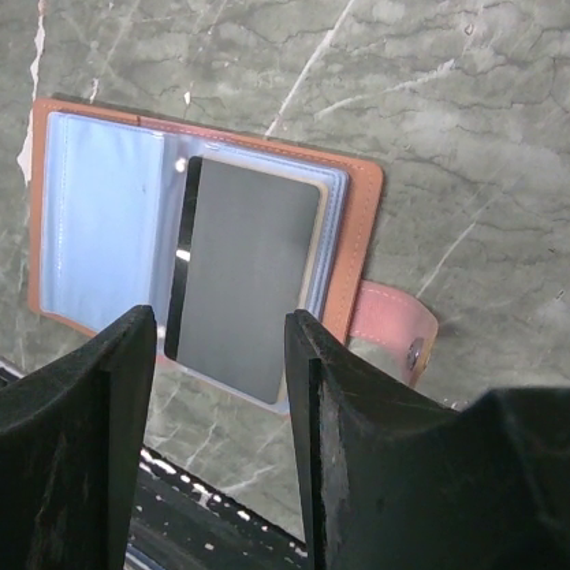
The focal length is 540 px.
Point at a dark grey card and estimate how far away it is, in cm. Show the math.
Position in the image: (254, 216)
Edge pixels: (216, 379), (261, 172)
Span in pixels = √((261 − 216)² + (379 − 172)²) = 212 px
Physical span ≈ 8.4 cm
Depth = focal length × physical span ÷ span in pixels = 540 × 8.4 ÷ 212 = 21.4 cm
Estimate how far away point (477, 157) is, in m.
0.17
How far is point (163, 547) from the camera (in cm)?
26.5
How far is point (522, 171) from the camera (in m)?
0.16
